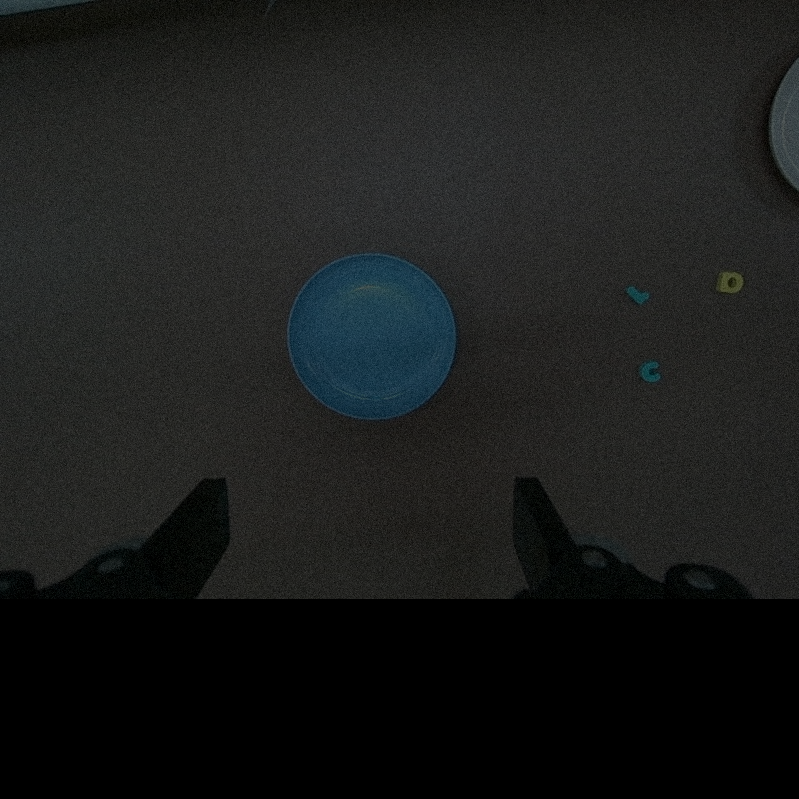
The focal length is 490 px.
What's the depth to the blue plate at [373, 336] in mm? 582
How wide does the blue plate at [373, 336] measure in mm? 197
